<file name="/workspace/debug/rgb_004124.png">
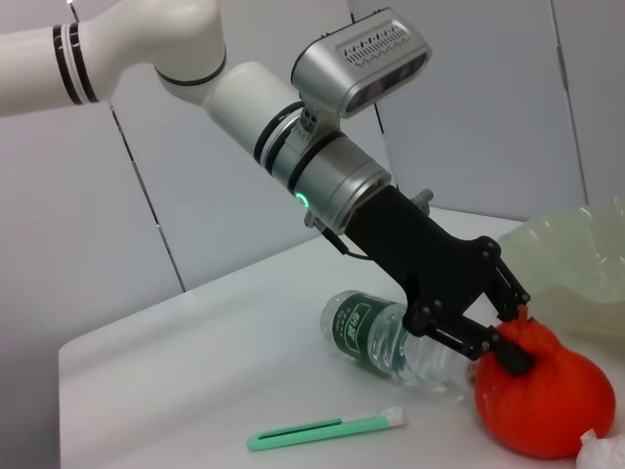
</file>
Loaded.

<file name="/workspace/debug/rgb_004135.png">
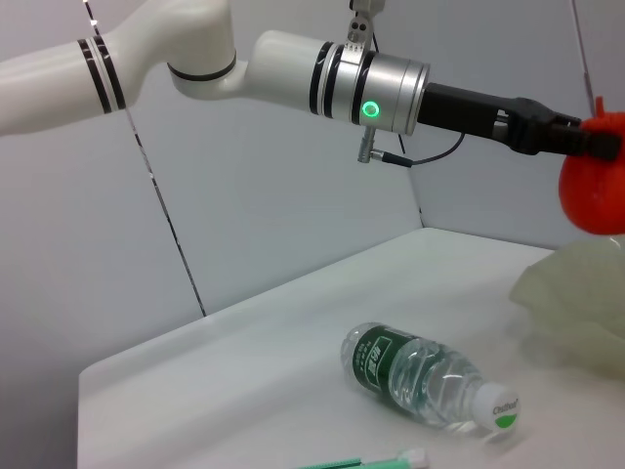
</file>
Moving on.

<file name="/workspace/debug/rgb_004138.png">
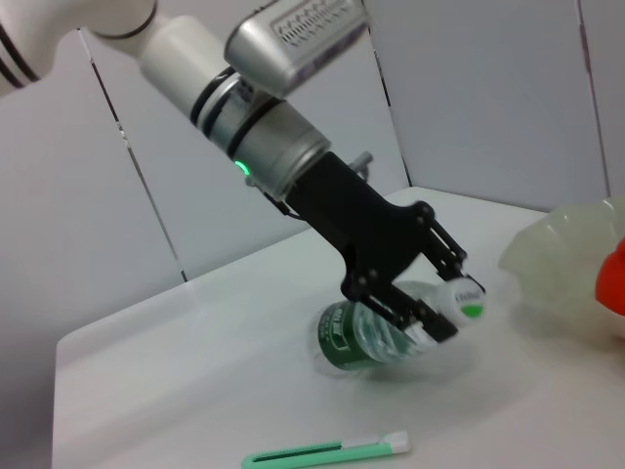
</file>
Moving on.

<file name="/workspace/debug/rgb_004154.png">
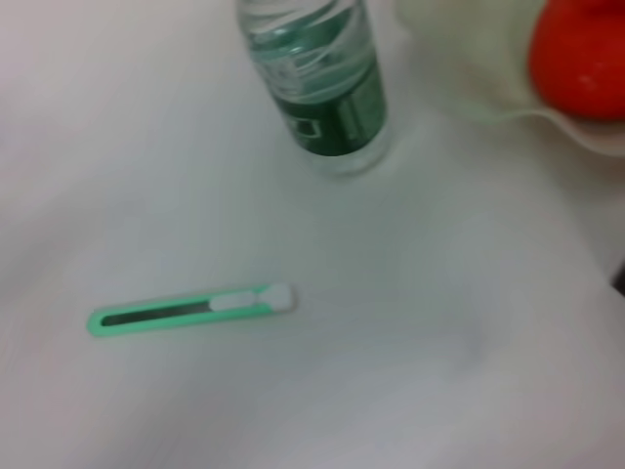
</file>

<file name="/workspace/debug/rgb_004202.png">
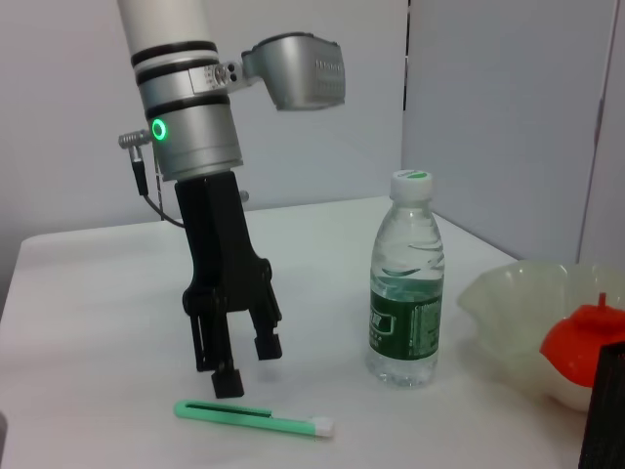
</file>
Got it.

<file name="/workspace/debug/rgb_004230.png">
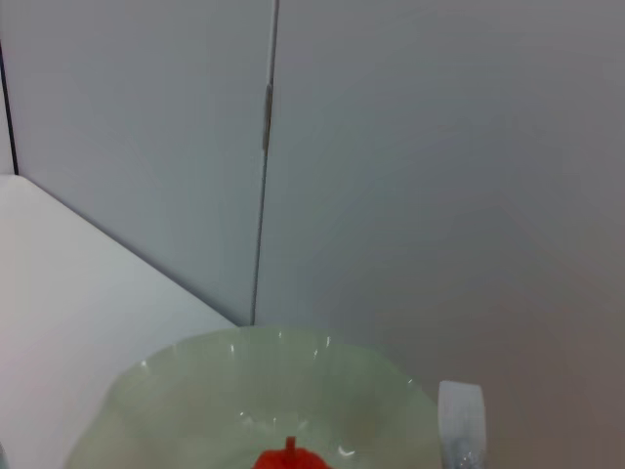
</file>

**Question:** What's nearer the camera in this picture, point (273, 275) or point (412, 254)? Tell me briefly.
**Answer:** I'd say point (412, 254).

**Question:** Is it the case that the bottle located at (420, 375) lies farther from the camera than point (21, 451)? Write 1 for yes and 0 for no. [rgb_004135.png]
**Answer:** 0

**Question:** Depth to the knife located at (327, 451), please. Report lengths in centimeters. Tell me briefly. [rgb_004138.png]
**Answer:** The knife located at (327, 451) sits about 42.9 cm away.

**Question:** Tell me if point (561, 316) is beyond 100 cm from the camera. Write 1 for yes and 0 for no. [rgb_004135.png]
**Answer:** 0

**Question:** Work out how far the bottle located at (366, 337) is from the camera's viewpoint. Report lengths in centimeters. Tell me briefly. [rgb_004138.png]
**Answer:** It's 46.7 cm away.

